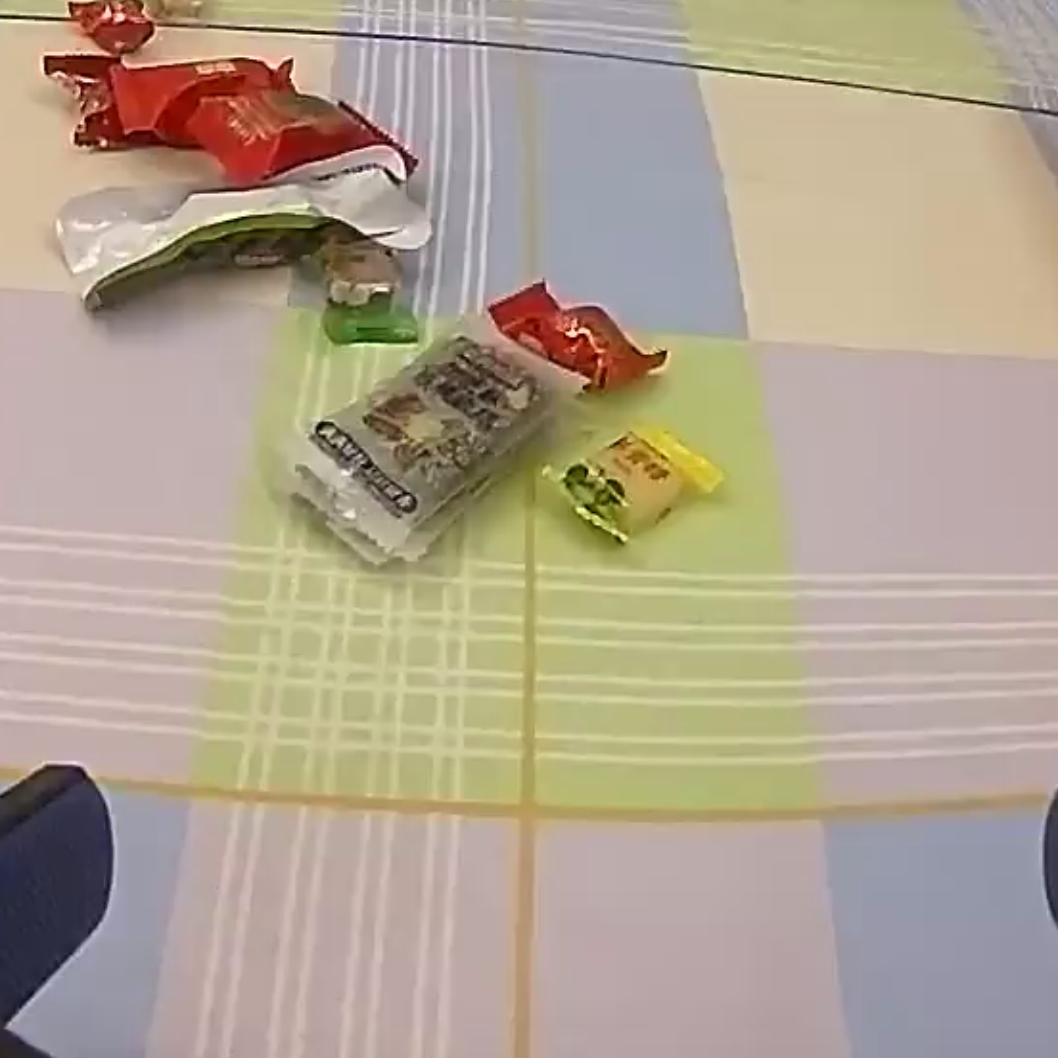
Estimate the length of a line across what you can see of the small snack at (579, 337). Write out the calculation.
Actual size ≈ 4.7 cm
Opposite edges: (511, 295), (643, 377)
Apparent size = √((643 - 511)² + (377 - 295)²) = 155 px
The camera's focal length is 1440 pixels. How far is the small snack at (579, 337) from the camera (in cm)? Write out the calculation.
Distance = focal length · actual size / apparent size = 1440 · 4.7 / 155 = 43.7 cm
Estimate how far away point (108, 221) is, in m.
0.432
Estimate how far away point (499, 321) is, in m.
0.421
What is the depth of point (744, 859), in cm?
32.1
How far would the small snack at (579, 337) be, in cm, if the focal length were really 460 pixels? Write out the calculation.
Distance = focal length · actual size / apparent size = 460 · 4.7 / 155 = 13.9 cm
